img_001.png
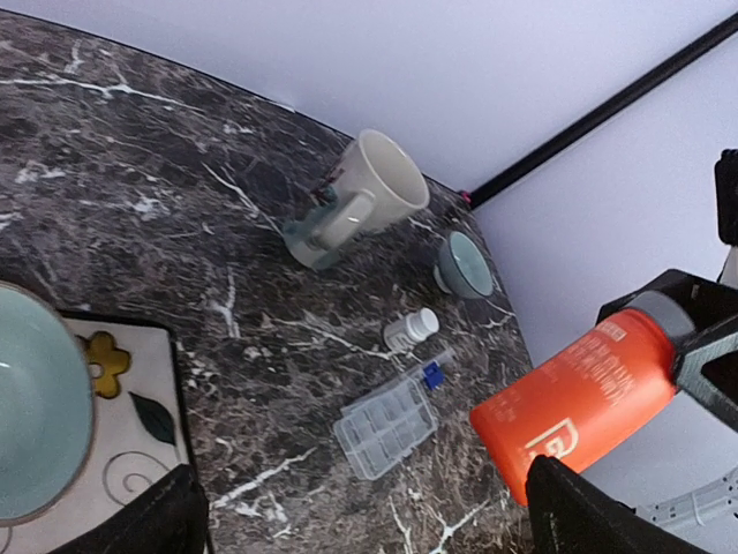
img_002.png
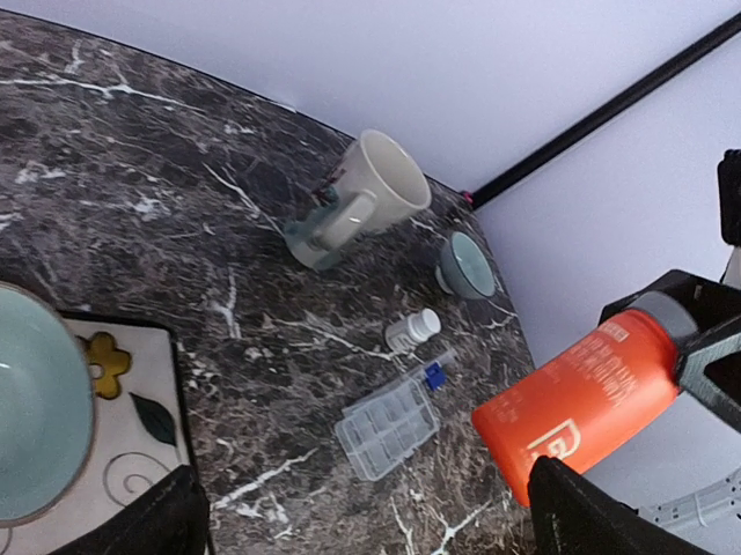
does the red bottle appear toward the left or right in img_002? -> Right.
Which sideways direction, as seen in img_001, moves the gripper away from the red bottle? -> Left.
